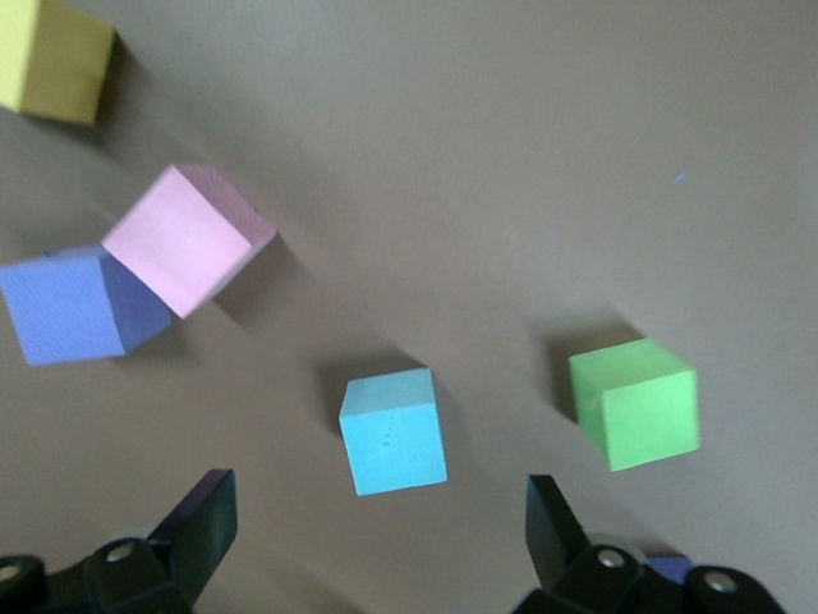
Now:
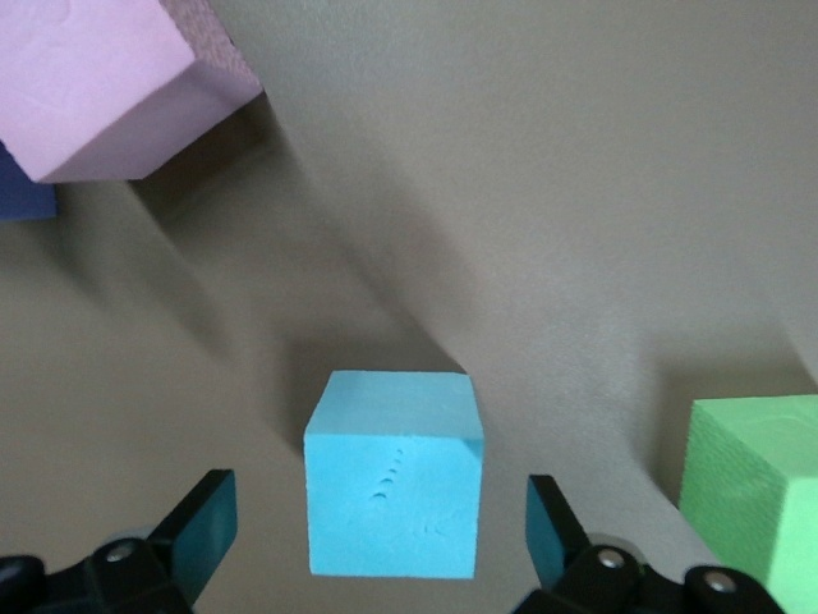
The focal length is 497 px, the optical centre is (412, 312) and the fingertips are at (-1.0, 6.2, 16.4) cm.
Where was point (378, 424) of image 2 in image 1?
[378, 405]
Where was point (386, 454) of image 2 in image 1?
[385, 420]
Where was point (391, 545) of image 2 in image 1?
[398, 470]
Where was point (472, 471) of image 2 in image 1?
[434, 420]
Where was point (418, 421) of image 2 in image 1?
[400, 399]
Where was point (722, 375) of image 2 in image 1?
[583, 339]
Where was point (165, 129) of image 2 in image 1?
[233, 272]
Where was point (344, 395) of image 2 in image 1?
[357, 394]
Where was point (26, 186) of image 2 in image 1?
[157, 312]
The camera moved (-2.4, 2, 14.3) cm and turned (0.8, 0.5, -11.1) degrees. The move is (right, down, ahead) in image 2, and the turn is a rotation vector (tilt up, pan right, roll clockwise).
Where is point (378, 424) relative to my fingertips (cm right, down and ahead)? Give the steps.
Match in image 1: (378, 405)
Lens distortion: small
With the camera's turn undone = (378, 405) rotated by (-0.8, -0.5, 11.1) degrees = (356, 403)
Shift in x = 356 - 378 = -22 px
Pixels from centre = 356 - 412 = -56 px
Depth = (focal length · move right - pixels from centre · move ahead) / shift = (497 · (-2.4) - (-56) · 14.3) / (-22) = (-1192.8 - (-800.8)) / (-22) = -392 / (-22) = 17.8 cm
Right of the camera = (x - centre x) · depth / focal length = (378 - 412) · 17.8 / 497 = -1.2 cm
Down from the camera = (y - centre y) · depth / focal length = (424 - 312) · 17.8 / 497 = 4.0 cm
Offset = (right, down, depth) - fingertips = (-1.2, 4.0, 17.8) - (-1.0, 6.2, 16.4) = (-0.2, -2.2, 1.4) cm
Between the fingers? no
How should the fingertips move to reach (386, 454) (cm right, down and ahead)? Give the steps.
Match in image 1: (385, 420)
Lens distortion: small, but the shift is too small to rely on once the turn is undone
Depth by eye ≈ 16.9 cm
Right of the camera = (x - centre x) · depth / focal length = (386 - 412) · 16.9 / 497 = -0.9 cm
Down from the camera = (y - centre y) · depth / focal length = (454 - 312) · 16.9 / 497 = 4.8 cm
Offset = (right, down, depth) - fingertips = (-0.9, 4.8, 16.9) - (-1.0, 6.2, 16.4) = (0.1, -1.4, 0.5) cm
Between the fingers? maybe
